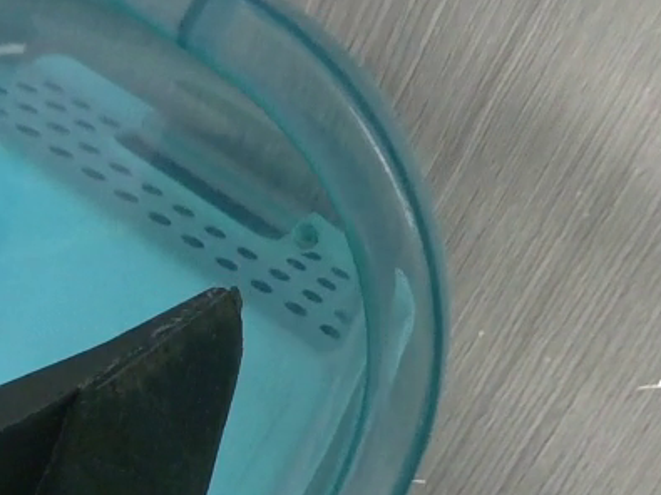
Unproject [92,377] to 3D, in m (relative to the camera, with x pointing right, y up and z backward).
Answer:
(-0.030, -0.017, -0.103)

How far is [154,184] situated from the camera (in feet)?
0.966

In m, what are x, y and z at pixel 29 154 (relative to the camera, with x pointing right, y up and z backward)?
(-0.101, 0.032, -0.267)

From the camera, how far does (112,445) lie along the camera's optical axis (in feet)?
0.339

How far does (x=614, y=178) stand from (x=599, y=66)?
0.149ft

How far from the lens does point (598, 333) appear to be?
291 millimetres

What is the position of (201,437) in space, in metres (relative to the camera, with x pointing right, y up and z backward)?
(-0.022, -0.033, -0.135)

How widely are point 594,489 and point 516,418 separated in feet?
0.151

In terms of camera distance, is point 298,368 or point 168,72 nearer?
point 298,368

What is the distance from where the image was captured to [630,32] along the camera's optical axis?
0.874 ft

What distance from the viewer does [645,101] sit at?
10.59 inches

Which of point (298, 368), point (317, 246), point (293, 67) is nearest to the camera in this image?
point (293, 67)

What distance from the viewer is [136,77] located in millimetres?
336

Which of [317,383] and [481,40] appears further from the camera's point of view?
[481,40]

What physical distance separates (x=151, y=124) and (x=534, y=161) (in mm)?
165

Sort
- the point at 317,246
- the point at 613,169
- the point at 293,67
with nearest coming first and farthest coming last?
the point at 293,67
the point at 613,169
the point at 317,246

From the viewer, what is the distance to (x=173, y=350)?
122 mm

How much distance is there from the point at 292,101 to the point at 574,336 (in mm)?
199

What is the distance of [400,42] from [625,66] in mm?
92

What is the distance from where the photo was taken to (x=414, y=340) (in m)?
0.148

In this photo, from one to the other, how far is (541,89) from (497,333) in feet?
0.343

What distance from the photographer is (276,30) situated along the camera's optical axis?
0.463 feet

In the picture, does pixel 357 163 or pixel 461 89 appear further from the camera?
pixel 461 89
